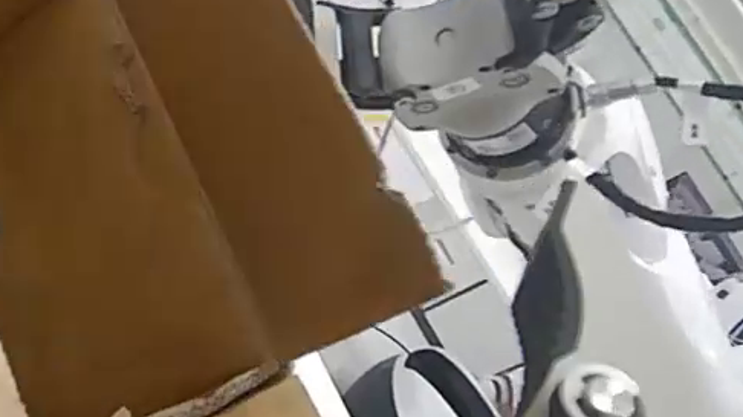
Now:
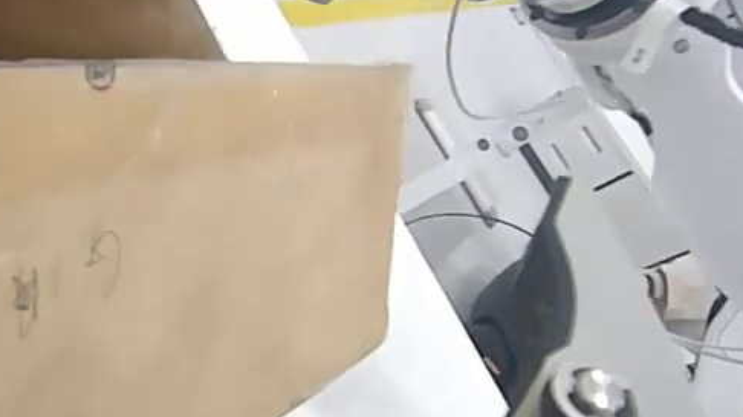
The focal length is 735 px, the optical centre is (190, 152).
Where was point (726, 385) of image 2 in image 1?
out of view
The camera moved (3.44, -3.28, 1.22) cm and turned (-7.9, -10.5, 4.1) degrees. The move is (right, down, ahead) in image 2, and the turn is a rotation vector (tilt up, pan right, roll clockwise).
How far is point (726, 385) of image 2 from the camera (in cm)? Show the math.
In image 1: out of view, so can't triangulate
Depth by eye ≈ 168.3 cm
